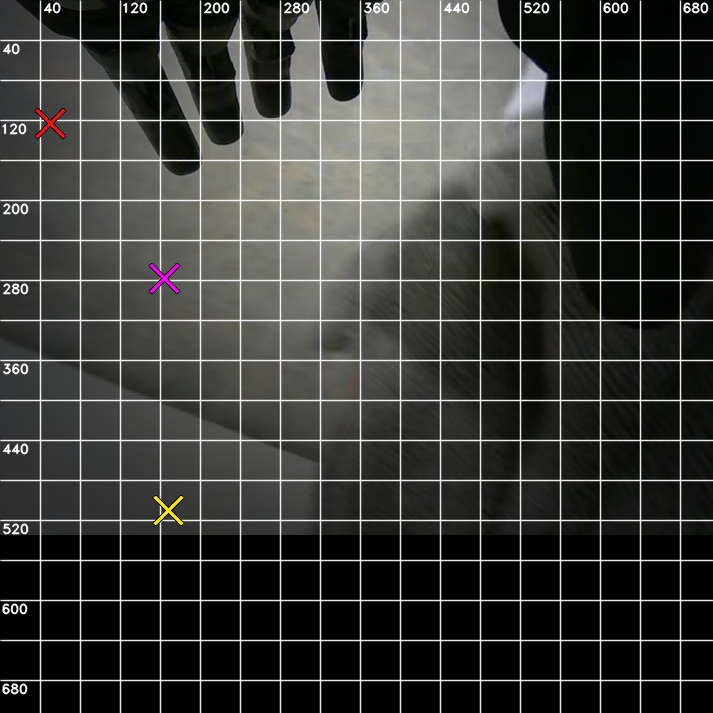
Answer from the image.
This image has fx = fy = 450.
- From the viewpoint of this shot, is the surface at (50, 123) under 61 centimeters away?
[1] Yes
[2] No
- 1
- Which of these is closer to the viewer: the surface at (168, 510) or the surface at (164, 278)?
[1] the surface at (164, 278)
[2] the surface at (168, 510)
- 2
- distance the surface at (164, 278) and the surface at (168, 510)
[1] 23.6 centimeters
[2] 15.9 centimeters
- 1
